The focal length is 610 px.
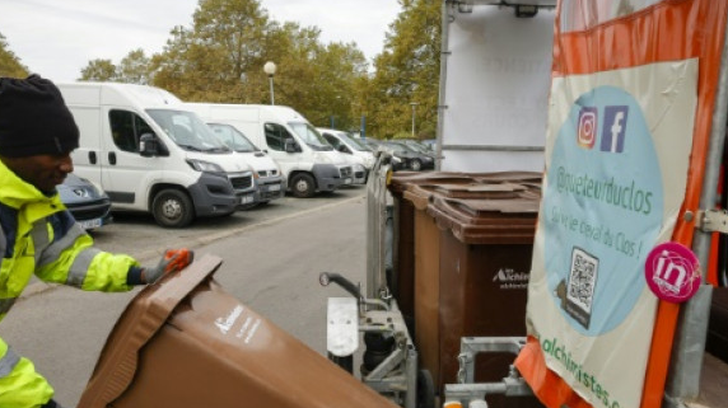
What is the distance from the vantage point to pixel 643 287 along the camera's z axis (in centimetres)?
124

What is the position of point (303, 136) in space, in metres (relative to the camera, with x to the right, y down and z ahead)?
(-1.68, -1.83, 16.74)

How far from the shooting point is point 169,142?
1055 centimetres

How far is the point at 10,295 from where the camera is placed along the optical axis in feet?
7.36

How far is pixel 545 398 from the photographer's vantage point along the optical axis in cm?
173

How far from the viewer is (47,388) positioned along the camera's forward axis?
75.2 inches

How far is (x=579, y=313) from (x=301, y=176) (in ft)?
49.6

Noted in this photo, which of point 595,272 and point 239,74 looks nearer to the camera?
point 595,272

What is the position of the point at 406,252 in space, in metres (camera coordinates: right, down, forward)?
(0.32, 0.38, 4.73)

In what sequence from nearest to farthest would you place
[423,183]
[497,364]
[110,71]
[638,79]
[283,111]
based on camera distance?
[638,79] → [497,364] → [423,183] → [283,111] → [110,71]

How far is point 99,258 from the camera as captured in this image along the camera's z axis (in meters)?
2.56

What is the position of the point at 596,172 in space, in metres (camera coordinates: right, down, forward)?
(0.55, -0.07, 1.48)

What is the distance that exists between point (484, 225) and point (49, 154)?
190 centimetres

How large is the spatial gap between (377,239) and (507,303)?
1.55 meters

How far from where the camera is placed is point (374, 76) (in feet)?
83.0

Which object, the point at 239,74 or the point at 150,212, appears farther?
the point at 239,74

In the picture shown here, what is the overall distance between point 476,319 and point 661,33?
2067 mm

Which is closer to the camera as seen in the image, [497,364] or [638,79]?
[638,79]

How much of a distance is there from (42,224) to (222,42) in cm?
3128

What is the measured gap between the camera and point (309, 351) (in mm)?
2334

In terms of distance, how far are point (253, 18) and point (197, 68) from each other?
3.92 m

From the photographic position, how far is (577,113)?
5.29ft

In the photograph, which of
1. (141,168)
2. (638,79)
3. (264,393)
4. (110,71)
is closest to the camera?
(638,79)
